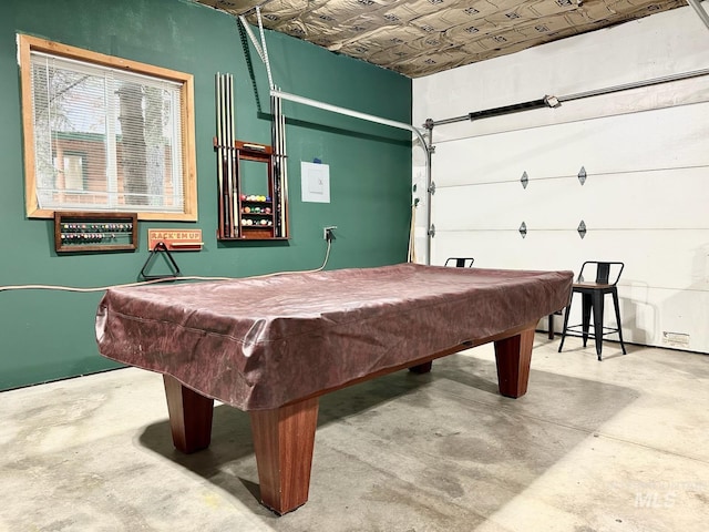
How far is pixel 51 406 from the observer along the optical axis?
8.97 ft

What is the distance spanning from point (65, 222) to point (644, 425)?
3.72 metres

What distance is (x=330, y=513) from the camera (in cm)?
160

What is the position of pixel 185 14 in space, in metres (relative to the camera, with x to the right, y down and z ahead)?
(-1.36, -2.02, 3.79)

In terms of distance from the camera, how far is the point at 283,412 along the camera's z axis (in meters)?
1.52

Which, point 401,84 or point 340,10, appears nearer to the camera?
point 340,10

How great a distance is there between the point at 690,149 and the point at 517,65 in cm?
189

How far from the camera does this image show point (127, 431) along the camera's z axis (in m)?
2.36

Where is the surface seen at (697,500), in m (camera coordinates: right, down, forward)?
(1.21, 0.83, 1.66)

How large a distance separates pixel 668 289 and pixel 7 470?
15.5 ft

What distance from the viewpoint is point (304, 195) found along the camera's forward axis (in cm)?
470

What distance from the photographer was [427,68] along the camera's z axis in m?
5.51

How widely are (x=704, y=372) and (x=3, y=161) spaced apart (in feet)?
16.3

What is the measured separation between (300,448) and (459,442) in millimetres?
897

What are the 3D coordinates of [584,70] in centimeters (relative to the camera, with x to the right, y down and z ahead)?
(220, -188, 451)

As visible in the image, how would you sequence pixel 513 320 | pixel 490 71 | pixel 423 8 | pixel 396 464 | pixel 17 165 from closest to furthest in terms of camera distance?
pixel 396 464 → pixel 513 320 → pixel 17 165 → pixel 423 8 → pixel 490 71

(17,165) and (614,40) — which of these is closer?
(17,165)

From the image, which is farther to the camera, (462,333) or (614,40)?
(614,40)

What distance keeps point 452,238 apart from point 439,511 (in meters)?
4.21

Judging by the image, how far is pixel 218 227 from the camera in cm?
403

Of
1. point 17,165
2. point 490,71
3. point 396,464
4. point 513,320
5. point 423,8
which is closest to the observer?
point 396,464

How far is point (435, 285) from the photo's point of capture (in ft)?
8.04

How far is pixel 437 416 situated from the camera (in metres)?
2.52
